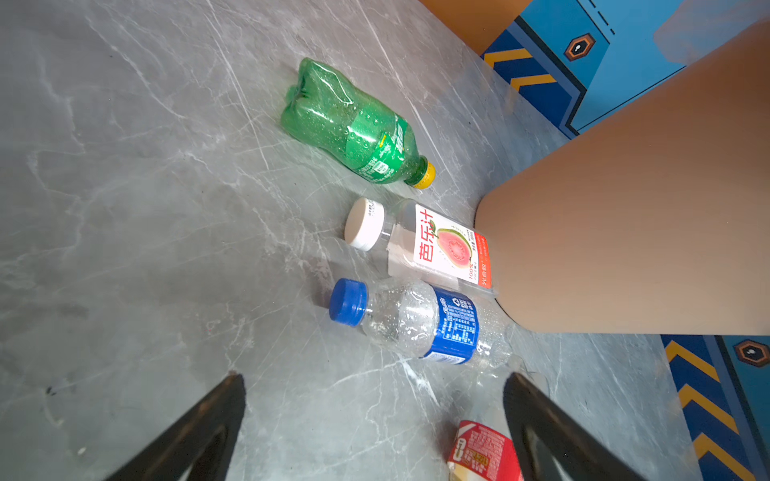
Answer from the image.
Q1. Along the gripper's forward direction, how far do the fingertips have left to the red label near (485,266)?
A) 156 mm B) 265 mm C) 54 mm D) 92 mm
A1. A

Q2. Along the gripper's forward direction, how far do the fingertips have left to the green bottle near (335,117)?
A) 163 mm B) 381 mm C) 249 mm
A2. A

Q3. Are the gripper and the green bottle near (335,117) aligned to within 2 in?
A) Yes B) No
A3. B

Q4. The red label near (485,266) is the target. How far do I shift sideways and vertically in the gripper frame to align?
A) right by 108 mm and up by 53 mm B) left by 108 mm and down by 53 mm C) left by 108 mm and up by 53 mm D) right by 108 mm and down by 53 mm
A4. D

